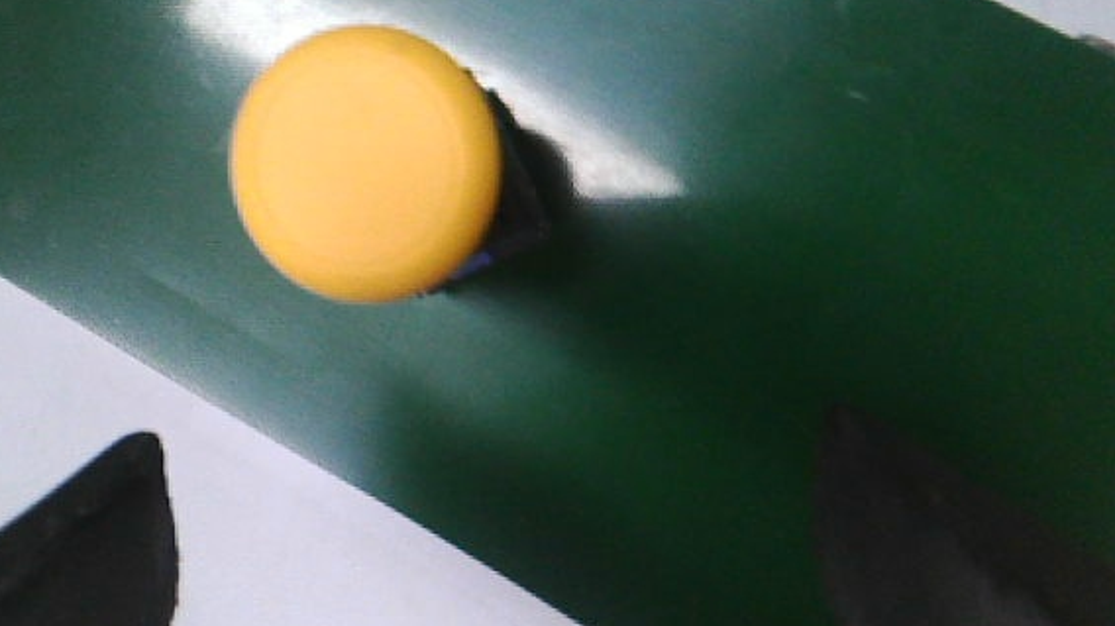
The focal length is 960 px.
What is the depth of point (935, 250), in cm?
19.2
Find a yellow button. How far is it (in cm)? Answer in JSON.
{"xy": [364, 142], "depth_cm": 11.5}
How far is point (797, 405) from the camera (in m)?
0.20
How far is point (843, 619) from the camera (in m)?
0.11
